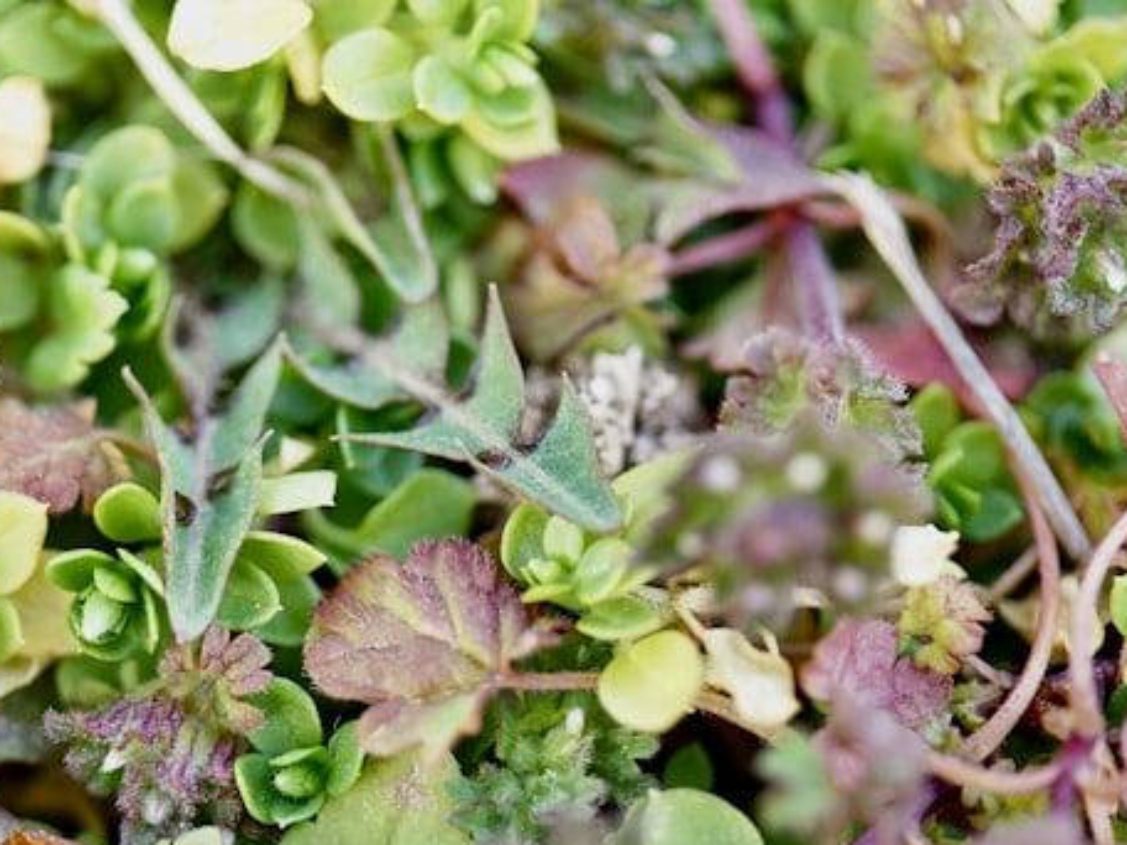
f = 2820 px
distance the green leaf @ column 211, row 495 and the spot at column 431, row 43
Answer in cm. around 4.3 cm
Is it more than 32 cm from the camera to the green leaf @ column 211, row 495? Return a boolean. false
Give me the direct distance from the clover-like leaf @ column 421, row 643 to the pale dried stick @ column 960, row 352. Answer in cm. around 5.2 cm
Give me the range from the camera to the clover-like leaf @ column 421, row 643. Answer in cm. around 21.3 cm
